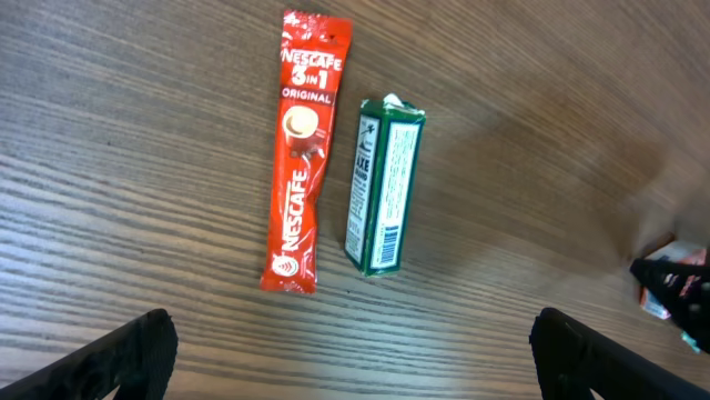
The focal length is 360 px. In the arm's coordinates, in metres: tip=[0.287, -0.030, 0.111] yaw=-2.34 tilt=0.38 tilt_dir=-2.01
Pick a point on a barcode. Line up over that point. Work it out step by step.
Barcode: pixel (393, 229)
Where the gripper would land: (280, 195)
Error right in the picture: about 0.059 m
Error up in the picture: about -0.019 m
Picture right, in the arm's axes = (cos(yaw), sin(yaw)) = (cos(-2.34), sin(-2.34)) = (-0.696, -0.718)
Picture up, in the arm's axes = (-sin(yaw), cos(yaw)) = (0.718, -0.696)
Move = error right * picture right + error up * picture up = 0.059 * (-0.696, -0.718) + (-0.019) * (0.718, -0.696) = (-0.055, -0.029) m
New position = tip + move = (0.287, -0.030) + (-0.055, -0.029) = (0.232, -0.059) m
Length of the move = sqrt((-0.055)^2 + (-0.029)^2) = 0.062 m
Lined up already (within 0.02 m)? 0.062 >= 0.02, so no
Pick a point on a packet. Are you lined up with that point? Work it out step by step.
Packet: pixel (316, 35)
Where the gripper would land: (280, 195)
Error right in the picture: about 0.023 m
Error up in the picture: about 0.082 m
Picture right, in the arm's axes = (cos(yaw), sin(yaw)) = (cos(-2.34), sin(-2.34)) = (-0.696, -0.718)
Picture up, in the arm's axes = (-sin(yaw), cos(yaw)) = (0.718, -0.696)
Move = error right * picture right + error up * picture up = 0.023 * (-0.696, -0.718) + 0.082 * (0.718, -0.696) = (0.043, -0.074) m
New position = tip + move = (0.287, -0.030) + (0.043, -0.074) = (0.330, -0.104) m
Length of the move = sqrt(0.043^2 + (-0.074)^2) = 0.086 m
Lined up (within 0.02 m)? 0.086 >= 0.02, so no
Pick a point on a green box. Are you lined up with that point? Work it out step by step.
Green box: pixel (393, 120)
Where the gripper would land: (280, 195)
Error right in the picture: about 0.056 m
Error up in the picture: about 0.042 m
Picture right, in the arm's axes = (cos(yaw), sin(yaw)) = (cos(-2.34), sin(-2.34)) = (-0.696, -0.718)
Picture up, in the arm's axes = (-sin(yaw), cos(yaw)) = (0.718, -0.696)
Move = error right * picture right + error up * picture up = 0.056 * (-0.696, -0.718) + 0.042 * (0.718, -0.696) = (-0.009, -0.069) m
New position = tip + move = (0.287, -0.030) + (-0.009, -0.069) = (0.278, -0.099) m
Length of the move = sqrt((-0.009)^2 + (-0.069)^2) = 0.070 m
Lined up (within 0.02 m)? 0.070 >= 0.02, so no
